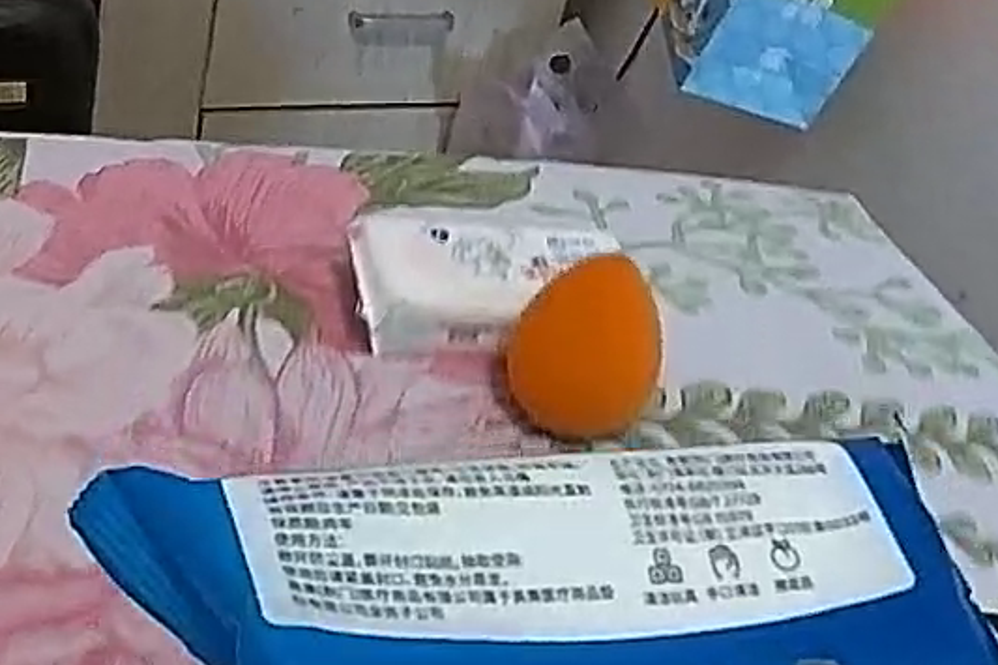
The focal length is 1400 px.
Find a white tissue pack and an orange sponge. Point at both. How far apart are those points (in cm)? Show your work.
White tissue pack: pixel (446, 276), depth ≈ 38.8 cm
Orange sponge: pixel (587, 341), depth ≈ 35.6 cm
Difference in the image plane ≈ 4.2 cm
Depth difference = 38.8 − 35.6 = 3.2 cm
Total distance = √(difference in the image plane² + depth difference²) = √(4.2² + 3.2²) = 5.3 cm
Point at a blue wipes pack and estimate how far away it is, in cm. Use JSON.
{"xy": [587, 607], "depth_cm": 16.1}
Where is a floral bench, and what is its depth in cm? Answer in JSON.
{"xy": [44, 379], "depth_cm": 34.1}
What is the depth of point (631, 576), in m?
0.17
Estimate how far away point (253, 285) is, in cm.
39.8
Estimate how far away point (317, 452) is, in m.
0.34
